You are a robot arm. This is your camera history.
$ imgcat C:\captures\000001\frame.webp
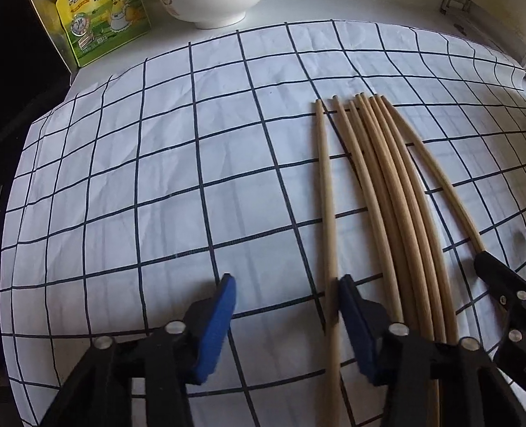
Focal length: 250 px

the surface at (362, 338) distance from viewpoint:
74mm
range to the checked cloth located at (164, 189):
154mm
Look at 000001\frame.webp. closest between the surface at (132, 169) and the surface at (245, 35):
the surface at (132, 169)
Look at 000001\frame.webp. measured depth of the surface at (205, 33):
243mm
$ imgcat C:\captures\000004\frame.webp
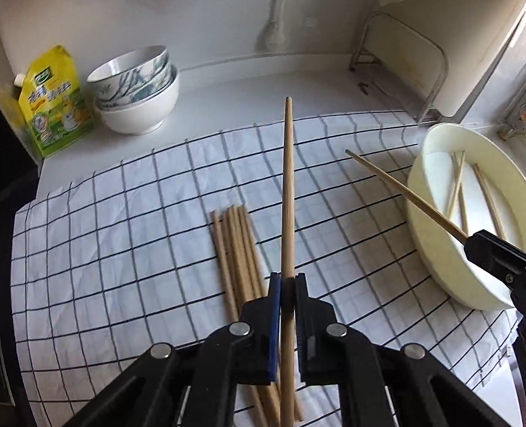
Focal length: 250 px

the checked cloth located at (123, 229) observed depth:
269mm
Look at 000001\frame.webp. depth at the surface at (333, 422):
92mm
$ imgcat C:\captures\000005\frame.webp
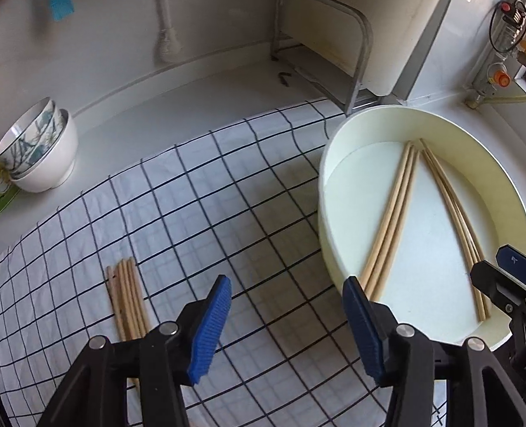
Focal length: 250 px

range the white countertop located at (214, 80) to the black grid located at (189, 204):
258mm
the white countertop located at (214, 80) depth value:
404mm
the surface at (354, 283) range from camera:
99mm
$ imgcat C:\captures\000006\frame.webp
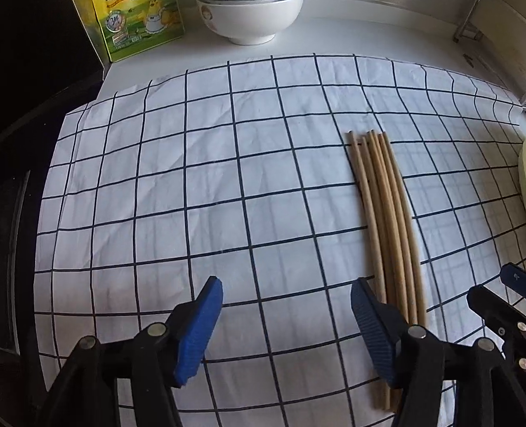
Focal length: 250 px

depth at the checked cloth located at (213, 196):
199mm
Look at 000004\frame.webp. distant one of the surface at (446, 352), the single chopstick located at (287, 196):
the surface at (446, 352)
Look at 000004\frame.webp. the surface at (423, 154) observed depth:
242mm
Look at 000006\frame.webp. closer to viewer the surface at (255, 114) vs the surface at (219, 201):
the surface at (219, 201)
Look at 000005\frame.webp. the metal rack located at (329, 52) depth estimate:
311mm
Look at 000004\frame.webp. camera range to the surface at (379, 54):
394mm
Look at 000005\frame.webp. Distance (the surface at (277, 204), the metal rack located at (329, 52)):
244mm
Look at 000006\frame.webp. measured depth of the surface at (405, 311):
150mm
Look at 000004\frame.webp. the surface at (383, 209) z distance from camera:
300mm
